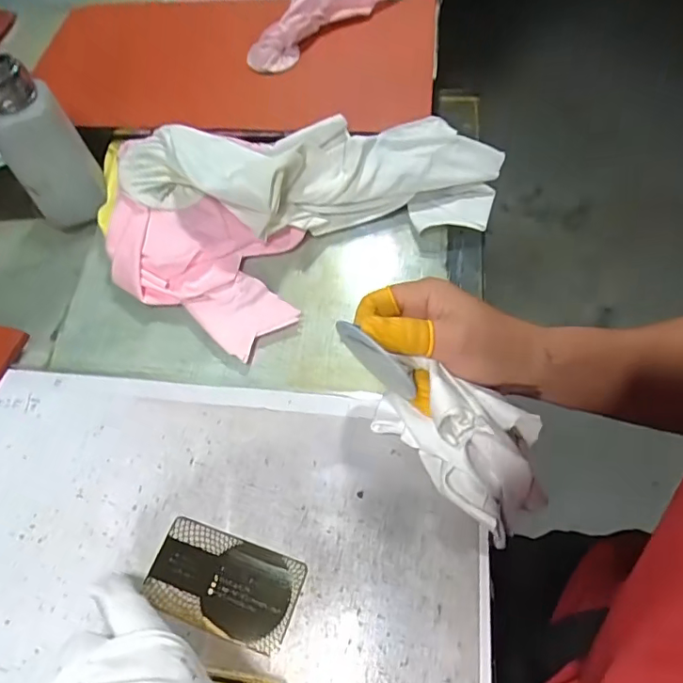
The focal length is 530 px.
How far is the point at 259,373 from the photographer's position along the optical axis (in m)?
0.38

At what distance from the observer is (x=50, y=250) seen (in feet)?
1.51

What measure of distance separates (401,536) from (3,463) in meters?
0.26

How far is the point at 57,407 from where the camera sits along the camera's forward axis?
36.7 centimetres

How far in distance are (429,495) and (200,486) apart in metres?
0.14

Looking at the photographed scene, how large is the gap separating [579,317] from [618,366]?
99.4 centimetres

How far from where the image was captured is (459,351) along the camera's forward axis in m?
0.29

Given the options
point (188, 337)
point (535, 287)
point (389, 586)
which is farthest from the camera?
point (535, 287)

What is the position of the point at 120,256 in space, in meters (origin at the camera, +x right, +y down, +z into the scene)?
(-0.173, -0.067, 0.418)

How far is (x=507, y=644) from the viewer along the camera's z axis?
38.6 cm

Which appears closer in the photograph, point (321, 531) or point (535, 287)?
point (321, 531)

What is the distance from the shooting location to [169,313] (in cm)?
40.6

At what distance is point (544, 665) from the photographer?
373 millimetres

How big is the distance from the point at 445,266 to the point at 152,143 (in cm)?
26.2

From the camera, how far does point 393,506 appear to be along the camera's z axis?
0.31 meters

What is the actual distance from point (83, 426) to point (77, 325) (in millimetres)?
97

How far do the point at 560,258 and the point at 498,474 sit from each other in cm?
138.1

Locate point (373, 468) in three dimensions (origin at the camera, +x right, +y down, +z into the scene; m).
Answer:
(0.019, 0.078, 0.327)

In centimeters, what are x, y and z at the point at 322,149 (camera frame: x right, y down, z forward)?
(-1.6, -15.7, 43.4)

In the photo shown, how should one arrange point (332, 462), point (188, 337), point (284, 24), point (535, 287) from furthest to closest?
point (535, 287) > point (284, 24) > point (188, 337) > point (332, 462)

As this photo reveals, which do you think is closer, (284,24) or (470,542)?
(470,542)

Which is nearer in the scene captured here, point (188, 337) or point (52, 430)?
point (52, 430)

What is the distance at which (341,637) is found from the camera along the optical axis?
28.0 centimetres
